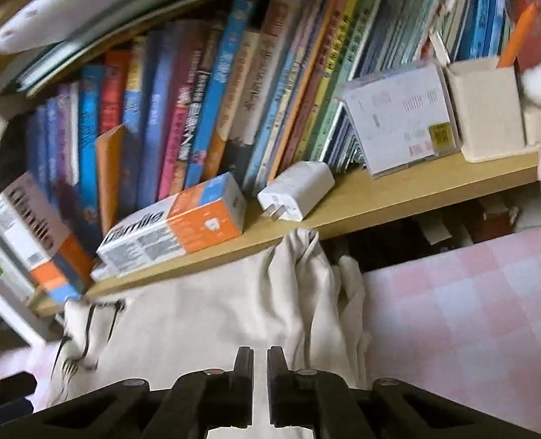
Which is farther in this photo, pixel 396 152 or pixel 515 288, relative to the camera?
pixel 396 152

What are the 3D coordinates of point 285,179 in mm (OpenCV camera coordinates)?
(12, -34, 310)

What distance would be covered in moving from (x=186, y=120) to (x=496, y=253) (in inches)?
10.80

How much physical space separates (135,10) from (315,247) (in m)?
0.22

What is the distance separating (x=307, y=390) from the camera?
8.8 cm

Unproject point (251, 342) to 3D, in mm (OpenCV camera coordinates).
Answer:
(-11, 72, 210)

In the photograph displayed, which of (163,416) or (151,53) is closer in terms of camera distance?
(163,416)

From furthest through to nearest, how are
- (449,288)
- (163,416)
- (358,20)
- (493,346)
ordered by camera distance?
(358,20), (449,288), (493,346), (163,416)

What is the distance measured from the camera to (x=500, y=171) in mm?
243

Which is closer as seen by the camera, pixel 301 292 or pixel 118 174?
pixel 301 292

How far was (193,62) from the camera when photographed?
28.8cm

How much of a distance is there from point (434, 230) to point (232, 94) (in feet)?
0.79

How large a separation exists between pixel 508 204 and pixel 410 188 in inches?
5.80

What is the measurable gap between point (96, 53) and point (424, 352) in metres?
0.35

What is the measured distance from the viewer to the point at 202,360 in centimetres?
20.8

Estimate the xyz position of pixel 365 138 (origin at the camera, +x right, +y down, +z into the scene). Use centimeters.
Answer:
(7.6, -6.6, 28.7)

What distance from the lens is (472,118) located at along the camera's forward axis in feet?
0.82

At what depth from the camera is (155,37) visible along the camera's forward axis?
0.28 m

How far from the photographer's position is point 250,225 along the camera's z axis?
32.5 centimetres

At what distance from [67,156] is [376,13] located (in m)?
0.33

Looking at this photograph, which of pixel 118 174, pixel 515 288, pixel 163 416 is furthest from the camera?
pixel 118 174

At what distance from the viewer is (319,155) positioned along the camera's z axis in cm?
32.2

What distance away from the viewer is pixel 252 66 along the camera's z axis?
294mm
